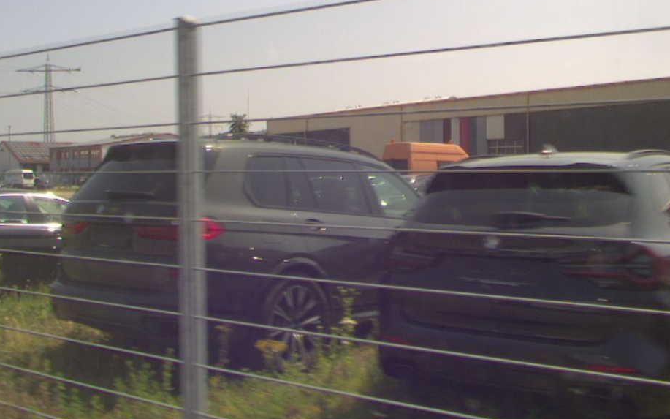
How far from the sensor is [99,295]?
5244 millimetres

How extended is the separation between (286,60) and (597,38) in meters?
1.16

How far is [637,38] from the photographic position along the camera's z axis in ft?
6.84

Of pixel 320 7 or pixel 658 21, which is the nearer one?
pixel 658 21

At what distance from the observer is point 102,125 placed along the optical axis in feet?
11.2

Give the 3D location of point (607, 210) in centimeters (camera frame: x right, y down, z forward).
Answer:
(82, 0, 214)

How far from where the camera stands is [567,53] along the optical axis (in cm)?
219

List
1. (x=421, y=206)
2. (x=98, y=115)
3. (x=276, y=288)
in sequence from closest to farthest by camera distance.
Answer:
(x=421, y=206) → (x=98, y=115) → (x=276, y=288)

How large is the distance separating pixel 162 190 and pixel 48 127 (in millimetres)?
854

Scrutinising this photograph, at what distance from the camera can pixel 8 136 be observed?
3784 millimetres

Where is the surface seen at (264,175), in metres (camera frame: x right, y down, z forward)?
(-0.27, -0.13, 2.82)

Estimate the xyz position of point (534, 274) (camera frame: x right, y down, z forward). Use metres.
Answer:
(1.01, 0.32, 3.63)

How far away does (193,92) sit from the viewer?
304 cm

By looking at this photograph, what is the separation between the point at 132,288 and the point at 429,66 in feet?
11.4

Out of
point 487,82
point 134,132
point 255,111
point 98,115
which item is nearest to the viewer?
point 487,82

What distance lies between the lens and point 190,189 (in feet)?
10.1

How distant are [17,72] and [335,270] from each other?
3.08 meters

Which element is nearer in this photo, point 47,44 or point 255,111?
point 255,111

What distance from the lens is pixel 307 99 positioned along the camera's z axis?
8.79 ft

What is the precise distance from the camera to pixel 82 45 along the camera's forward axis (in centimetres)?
340

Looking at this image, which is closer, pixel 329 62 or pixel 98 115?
pixel 329 62

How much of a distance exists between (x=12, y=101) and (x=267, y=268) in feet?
7.35

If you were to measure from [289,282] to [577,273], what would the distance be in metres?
2.52
